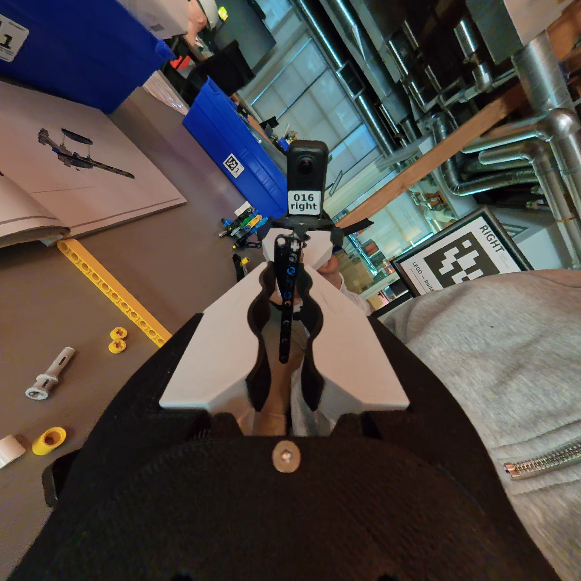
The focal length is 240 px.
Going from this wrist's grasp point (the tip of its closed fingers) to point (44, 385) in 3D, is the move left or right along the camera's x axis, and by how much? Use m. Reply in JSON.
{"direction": "left", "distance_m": 0.103}

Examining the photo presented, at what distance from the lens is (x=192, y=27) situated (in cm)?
217.0

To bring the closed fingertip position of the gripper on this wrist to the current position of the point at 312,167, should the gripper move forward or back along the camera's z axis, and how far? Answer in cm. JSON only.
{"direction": "forward", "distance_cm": 11.6}

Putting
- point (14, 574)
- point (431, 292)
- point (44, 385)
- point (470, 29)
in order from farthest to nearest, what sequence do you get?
point (470, 29) > point (431, 292) > point (44, 385) > point (14, 574)

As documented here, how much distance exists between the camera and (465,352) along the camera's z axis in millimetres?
238

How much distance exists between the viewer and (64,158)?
189 millimetres

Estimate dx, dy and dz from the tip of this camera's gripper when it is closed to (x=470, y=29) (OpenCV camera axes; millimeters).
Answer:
(1552, -2240, 1951)

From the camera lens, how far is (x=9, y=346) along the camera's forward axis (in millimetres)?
105

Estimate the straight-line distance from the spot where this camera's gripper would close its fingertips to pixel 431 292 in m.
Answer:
0.285

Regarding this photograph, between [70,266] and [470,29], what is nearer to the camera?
[70,266]

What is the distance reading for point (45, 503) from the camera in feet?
0.290

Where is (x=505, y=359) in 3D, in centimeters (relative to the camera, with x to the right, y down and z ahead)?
(19.1, 6.1, 21.6)

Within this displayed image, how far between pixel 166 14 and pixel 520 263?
0.935m

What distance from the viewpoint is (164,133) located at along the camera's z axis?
0.401m

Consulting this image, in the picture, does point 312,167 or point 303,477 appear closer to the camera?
point 303,477

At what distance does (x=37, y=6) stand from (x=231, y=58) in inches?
94.12

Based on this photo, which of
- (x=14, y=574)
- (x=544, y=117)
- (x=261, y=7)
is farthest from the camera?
(x=261, y=7)

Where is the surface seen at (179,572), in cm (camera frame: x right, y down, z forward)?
(-1.7, 4.3, 3.7)

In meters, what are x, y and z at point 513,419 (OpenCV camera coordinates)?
(0.165, 0.096, 0.181)

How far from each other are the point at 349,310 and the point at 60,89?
0.333 meters

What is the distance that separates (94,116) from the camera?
257 mm

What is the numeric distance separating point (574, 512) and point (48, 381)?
0.921ft

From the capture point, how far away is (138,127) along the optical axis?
1.101 feet

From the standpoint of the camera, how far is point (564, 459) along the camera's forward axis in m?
0.154

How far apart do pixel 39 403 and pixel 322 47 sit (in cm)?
705.1

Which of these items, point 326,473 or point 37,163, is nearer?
point 326,473

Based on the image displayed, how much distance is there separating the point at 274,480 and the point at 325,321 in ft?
0.177
